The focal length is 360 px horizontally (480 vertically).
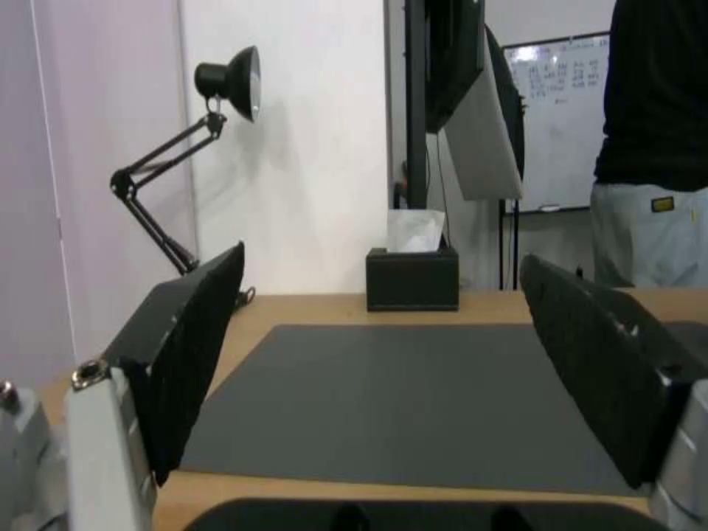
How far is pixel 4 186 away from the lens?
2.808 ft

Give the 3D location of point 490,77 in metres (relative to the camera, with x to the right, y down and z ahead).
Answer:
(0.654, -0.680, 1.696)

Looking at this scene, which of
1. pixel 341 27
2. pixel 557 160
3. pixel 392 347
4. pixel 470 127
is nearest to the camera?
pixel 392 347

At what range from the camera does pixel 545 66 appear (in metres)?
2.557

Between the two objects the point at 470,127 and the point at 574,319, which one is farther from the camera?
the point at 470,127

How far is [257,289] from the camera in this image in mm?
996

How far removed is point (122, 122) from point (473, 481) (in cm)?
107.7

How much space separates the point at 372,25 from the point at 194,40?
1.568ft

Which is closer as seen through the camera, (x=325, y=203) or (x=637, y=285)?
(x=325, y=203)

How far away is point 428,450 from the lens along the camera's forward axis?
0.365 m

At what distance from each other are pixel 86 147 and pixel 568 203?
2.883 m

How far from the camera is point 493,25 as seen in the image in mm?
2752

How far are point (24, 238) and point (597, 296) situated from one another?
121.6 cm

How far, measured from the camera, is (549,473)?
1.062 feet

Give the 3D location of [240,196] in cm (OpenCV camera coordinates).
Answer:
(-30.8, -14.6, 97.4)

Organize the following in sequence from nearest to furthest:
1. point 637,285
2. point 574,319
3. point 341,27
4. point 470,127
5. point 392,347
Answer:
1. point 574,319
2. point 392,347
3. point 341,27
4. point 637,285
5. point 470,127

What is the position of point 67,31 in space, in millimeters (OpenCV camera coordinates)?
(-776, -481, 955)

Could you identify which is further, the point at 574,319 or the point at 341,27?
the point at 341,27

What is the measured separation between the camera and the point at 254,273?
3.250 ft

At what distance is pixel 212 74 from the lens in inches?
30.52

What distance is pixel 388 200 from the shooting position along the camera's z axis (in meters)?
0.932

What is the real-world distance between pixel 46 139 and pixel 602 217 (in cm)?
171.4

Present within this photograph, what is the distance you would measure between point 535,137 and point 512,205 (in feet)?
1.319
